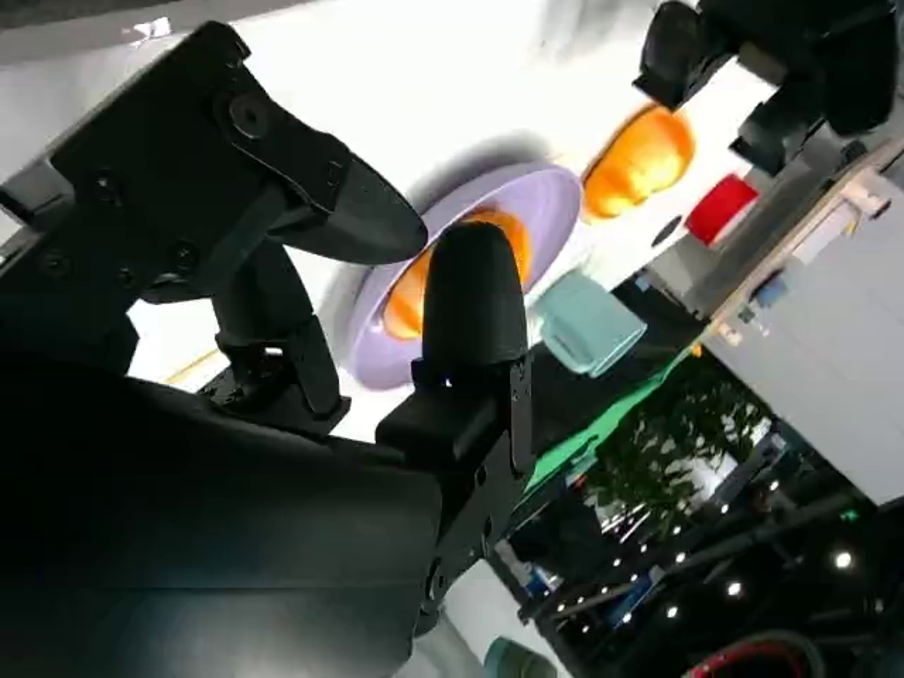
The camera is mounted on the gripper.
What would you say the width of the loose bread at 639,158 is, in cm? Approx. 5.3 cm
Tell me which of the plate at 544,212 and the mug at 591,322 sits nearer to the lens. The plate
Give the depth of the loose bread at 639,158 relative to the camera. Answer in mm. Approx. 393 mm
